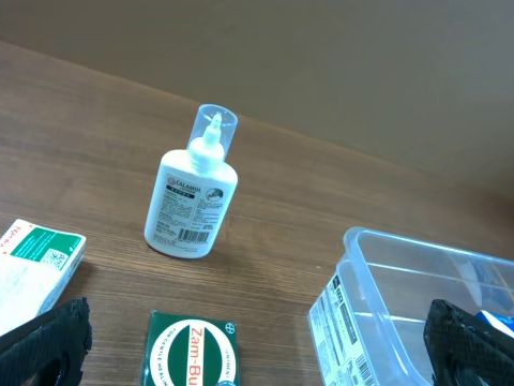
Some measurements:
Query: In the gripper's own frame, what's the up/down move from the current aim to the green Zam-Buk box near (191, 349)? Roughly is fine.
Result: down 116 millimetres
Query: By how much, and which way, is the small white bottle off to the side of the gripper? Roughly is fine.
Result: left 48 millimetres
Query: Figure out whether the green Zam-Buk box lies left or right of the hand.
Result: left
